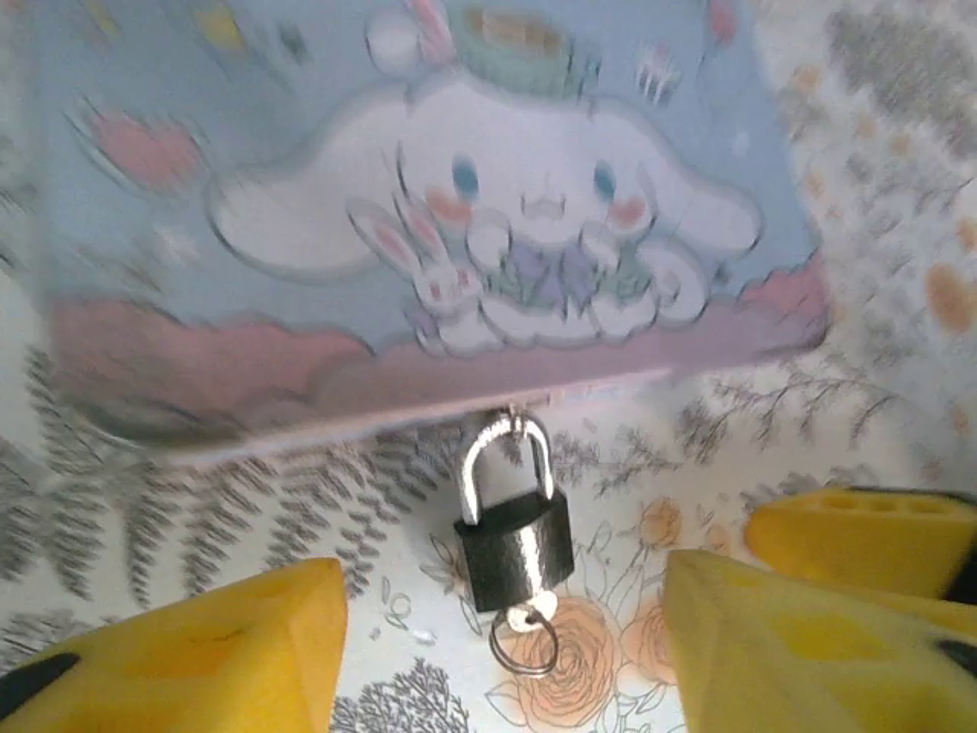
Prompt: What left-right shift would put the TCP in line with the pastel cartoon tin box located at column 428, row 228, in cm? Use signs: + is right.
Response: -1.5

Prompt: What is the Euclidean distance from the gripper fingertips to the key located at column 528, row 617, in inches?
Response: 3.8

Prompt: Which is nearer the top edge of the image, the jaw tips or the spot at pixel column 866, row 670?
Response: the jaw tips

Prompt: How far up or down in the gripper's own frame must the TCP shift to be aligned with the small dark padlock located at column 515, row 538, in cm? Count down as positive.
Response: 3.7

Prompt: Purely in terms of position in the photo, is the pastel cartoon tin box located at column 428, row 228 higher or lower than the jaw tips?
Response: higher

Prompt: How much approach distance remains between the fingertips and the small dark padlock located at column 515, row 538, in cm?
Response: 5.2

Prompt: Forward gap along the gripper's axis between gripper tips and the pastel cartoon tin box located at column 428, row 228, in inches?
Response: 1.9

